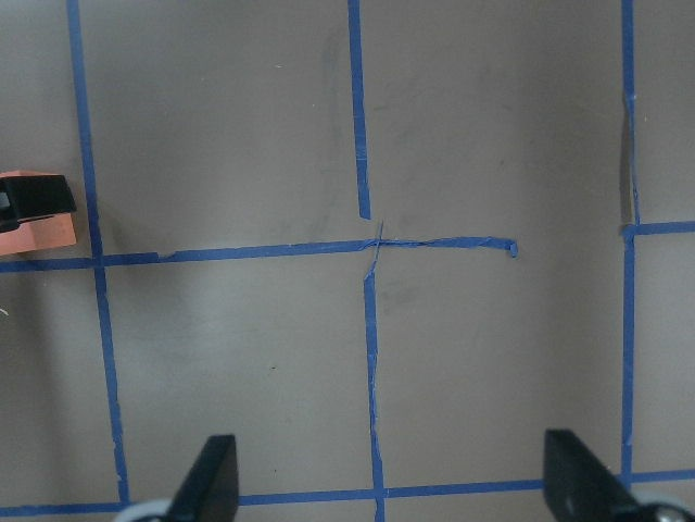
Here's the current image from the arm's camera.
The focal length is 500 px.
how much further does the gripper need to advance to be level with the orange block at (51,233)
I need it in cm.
26.1 centimeters
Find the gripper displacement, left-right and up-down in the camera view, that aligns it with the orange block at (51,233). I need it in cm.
left: 26.2 centimeters / up: 5.5 centimeters
